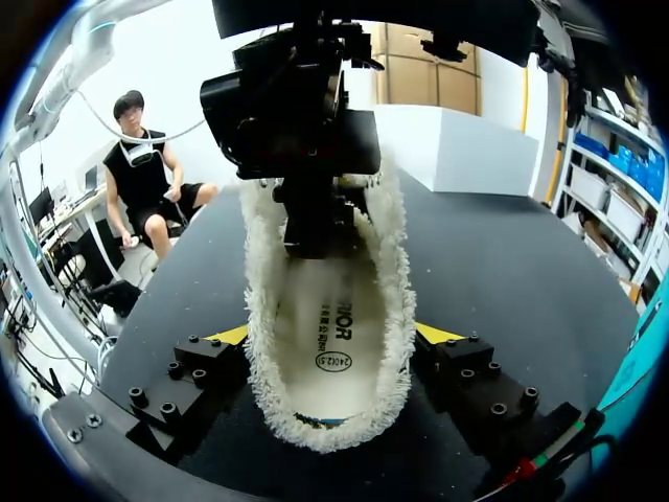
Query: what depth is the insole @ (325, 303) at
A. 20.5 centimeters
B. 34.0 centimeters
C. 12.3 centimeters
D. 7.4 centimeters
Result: C
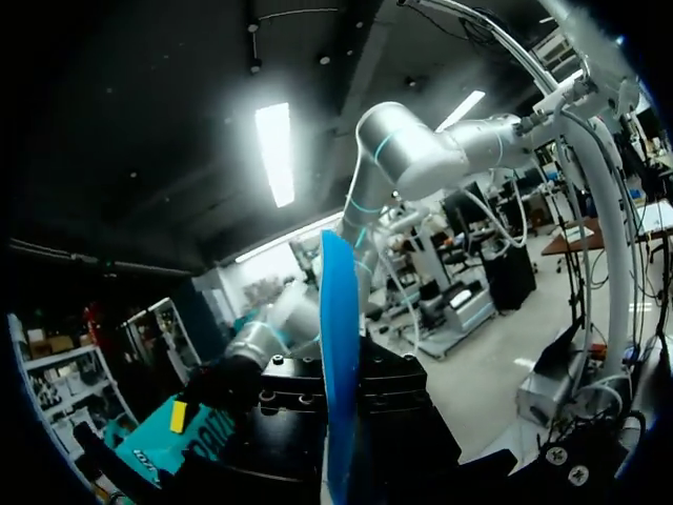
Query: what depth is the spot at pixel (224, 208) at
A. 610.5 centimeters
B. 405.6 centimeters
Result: B
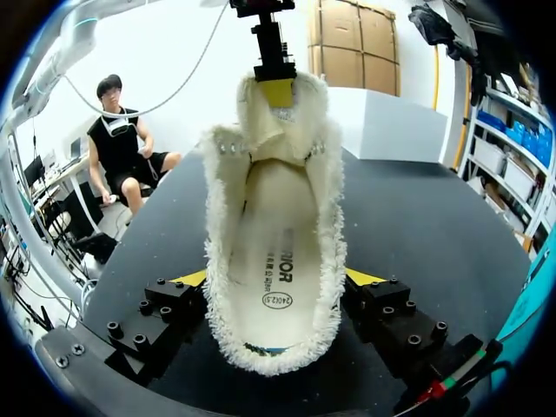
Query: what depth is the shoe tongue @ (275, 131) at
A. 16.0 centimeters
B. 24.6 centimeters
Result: A
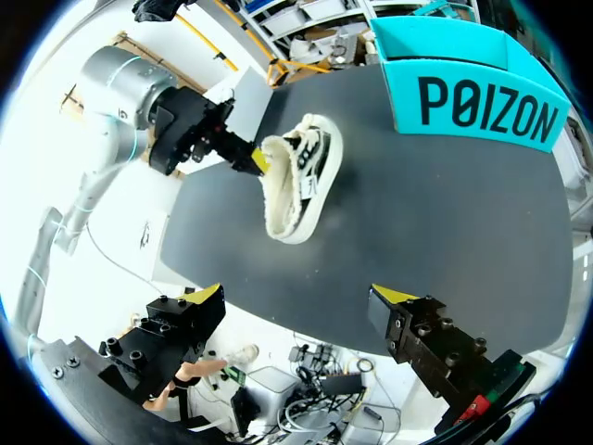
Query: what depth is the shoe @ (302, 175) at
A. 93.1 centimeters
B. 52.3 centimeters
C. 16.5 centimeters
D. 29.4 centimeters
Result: D
